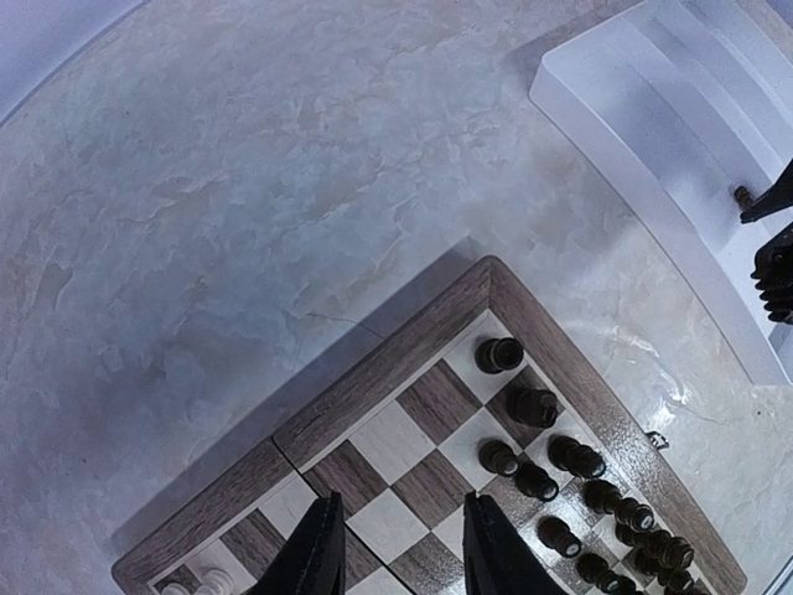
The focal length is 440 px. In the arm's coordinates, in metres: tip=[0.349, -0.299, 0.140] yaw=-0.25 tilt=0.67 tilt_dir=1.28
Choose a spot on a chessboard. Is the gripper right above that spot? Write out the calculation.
Chessboard: at (392, 439)
Going straight down, the gripper lands at: (397, 453)
Gap right in the picture ≈ -0.003 m
Gap up in the picture ≈ 0.008 m
Picture right, in the arm's axes = (cos(yaw), sin(yaw)) = (cos(-0.25), sin(-0.25)) = (0.969, -0.247)
Picture up, in the arm's axes = (-sin(yaw), cos(yaw)) = (0.247, 0.969)
Move = gap right × picture right + gap up × picture up = -0.003 × (0.969, -0.247) + 0.008 × (0.247, 0.969) = (-0.001, 0.008) m
Goal = tip + move = (0.349, -0.299) + (-0.001, 0.008) = (0.348, -0.291) m
Distance to move = √((-0.001)² + 0.008²) = 0.008 m
Lined up (within 0.02 m)? 0.008 < 0.02, so yes
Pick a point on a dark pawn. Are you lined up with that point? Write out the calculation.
Dark pawn: at (497, 356)
Going straight down, the gripper lands at: (397, 453)
Gap right in the picture ≈ 0.042 m
Gap up in the picture ≈ 0.043 m
Picture right, in the arm's axes = (cos(yaw), sin(yaw)) = (cos(-0.25), sin(-0.25)) = (0.969, -0.247)
Picture up, in the arm's axes = (-sin(yaw), cos(yaw)) = (0.247, 0.969)
Move = gap right × picture right + gap up × picture up = 0.042 × (0.969, -0.247) + 0.043 × (0.247, 0.969) = (0.051, 0.031) m
Goal = tip + move = (0.349, -0.299) + (0.051, 0.031) = (0.400, -0.268) m
Distance to move = √(0.051² + 0.031²) = 0.060 m
Lined up (within 0.02 m)? 0.060 ≥ 0.02, so no
